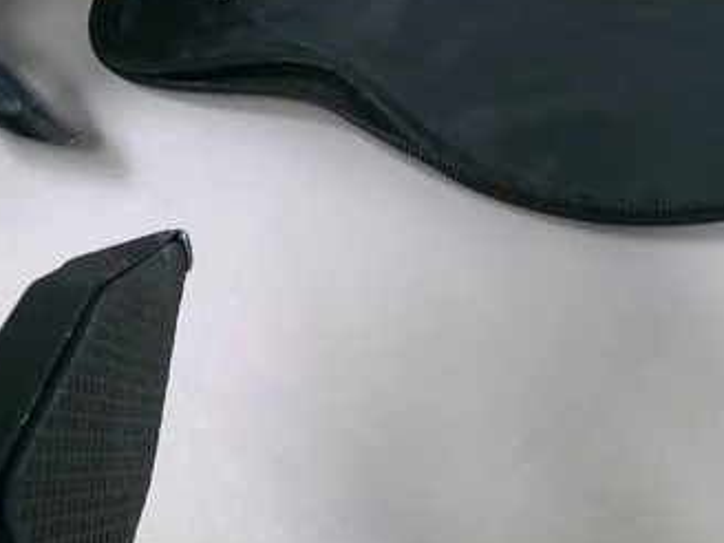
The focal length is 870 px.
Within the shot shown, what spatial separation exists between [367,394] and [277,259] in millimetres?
47

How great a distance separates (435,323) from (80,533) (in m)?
0.15

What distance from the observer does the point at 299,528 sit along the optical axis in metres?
0.20

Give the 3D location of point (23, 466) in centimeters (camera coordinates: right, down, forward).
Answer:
(-2.4, 1.4, 6.4)

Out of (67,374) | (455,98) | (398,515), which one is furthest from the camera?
(455,98)

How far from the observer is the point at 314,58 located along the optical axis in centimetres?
26.4

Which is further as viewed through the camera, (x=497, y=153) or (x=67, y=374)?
(x=497, y=153)

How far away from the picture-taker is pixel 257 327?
0.22 meters

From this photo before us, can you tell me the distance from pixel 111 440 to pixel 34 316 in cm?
1.3

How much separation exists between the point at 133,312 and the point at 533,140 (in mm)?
179

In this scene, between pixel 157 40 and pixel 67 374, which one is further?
pixel 157 40

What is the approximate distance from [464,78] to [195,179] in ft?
0.29

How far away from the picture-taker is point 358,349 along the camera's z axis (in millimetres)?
218

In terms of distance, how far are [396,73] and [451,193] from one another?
0.05 metres

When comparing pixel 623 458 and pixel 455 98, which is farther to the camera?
pixel 455 98

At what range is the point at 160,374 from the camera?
3.78 inches

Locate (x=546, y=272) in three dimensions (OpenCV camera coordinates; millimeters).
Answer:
(48, 0, 227)

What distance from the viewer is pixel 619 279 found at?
0.23 m

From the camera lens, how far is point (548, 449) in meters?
0.20

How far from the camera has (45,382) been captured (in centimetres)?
6.9

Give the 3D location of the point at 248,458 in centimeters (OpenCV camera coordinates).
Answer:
(-2.6, 4.2, 20.5)

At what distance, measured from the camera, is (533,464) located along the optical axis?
200 millimetres

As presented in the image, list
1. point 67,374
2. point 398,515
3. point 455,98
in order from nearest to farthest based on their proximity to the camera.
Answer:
point 67,374 < point 398,515 < point 455,98
